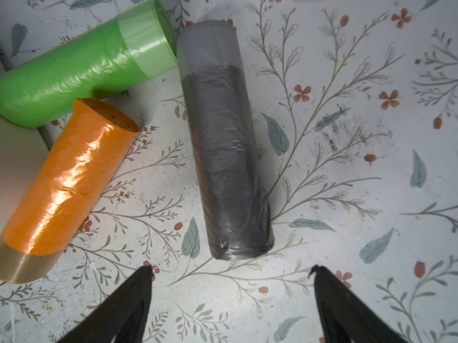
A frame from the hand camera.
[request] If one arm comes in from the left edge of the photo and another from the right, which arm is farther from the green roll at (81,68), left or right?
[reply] right
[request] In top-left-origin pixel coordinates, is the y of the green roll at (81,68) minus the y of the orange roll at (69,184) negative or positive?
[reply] negative
